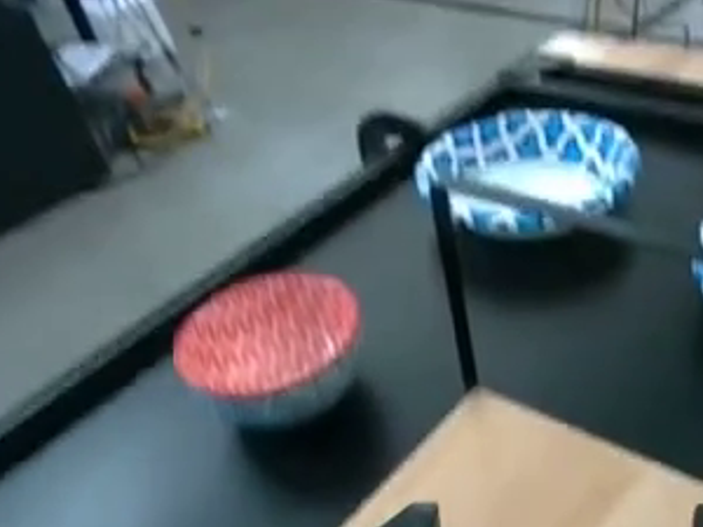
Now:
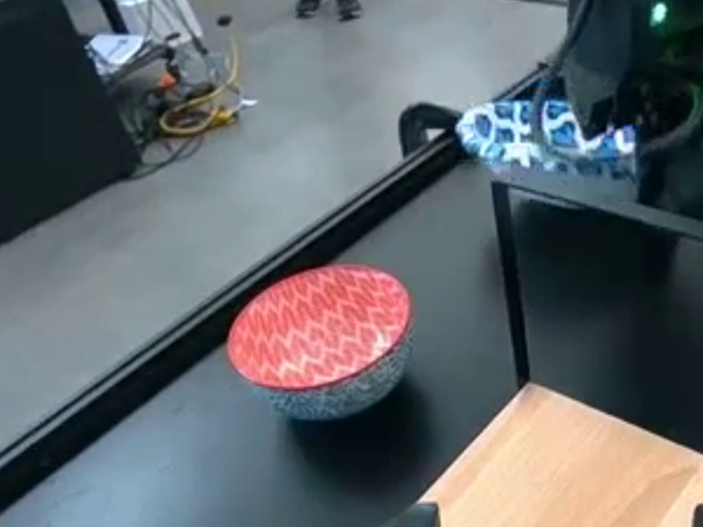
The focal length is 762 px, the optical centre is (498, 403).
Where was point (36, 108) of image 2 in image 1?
[1, 117]
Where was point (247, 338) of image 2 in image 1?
[194, 346]
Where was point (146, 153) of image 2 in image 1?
[114, 163]
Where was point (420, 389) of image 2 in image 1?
[371, 395]
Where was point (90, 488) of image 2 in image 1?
[32, 497]
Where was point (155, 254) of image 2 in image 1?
[123, 264]
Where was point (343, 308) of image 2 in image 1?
[293, 314]
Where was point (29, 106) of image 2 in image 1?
out of view
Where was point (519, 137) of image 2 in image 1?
[479, 147]
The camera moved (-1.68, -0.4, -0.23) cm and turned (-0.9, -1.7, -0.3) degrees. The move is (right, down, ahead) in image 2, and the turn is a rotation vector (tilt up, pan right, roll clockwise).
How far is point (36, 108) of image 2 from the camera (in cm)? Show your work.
Match in image 1: (1, 117)
Lens distortion: too large to triangulate
Depth by eye ≈ 257.7 cm
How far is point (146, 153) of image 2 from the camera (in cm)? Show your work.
Match in image 1: (114, 163)
Lens distortion: small
With the camera's turn undone = (114, 163) rotated by (0.9, 1.7, 0.3) degrees = (141, 151)
Shift in x = 141 - 146 = -5 px, too small to triangulate
Depth by eye ≈ 300.7 cm
